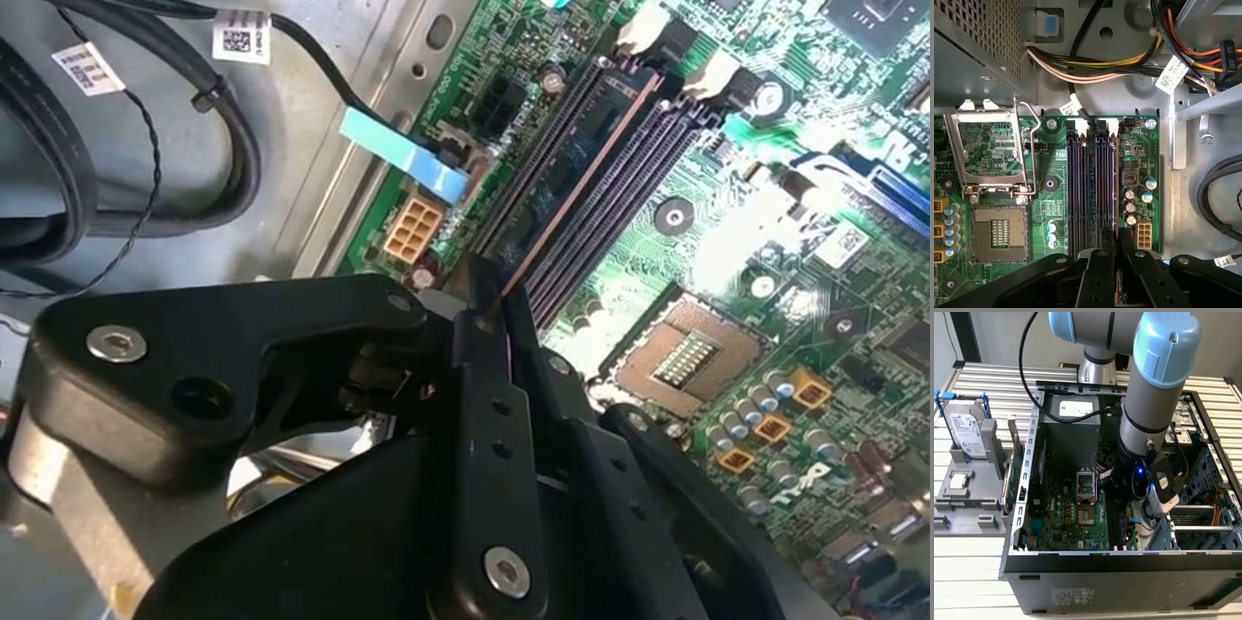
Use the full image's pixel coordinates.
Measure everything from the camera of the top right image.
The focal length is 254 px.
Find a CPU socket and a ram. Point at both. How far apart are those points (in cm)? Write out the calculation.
CPU socket: pixel (998, 241), depth ≈ 18.7 cm
Ram: pixel (1115, 191), depth ≈ 17.4 cm
Difference in the image plane ≈ 9.5 cm
Depth difference = 18.7 - 17.4 = 1.3 cm
Distance = √(difference in the image plane² + depth difference²) = √(9.5² + 1.3²) = 9.6 cm
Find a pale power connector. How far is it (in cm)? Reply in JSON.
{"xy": [1144, 233], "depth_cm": 17.7}
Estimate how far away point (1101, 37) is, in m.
0.194
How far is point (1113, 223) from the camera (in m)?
0.172
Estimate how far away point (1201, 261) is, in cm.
10.4
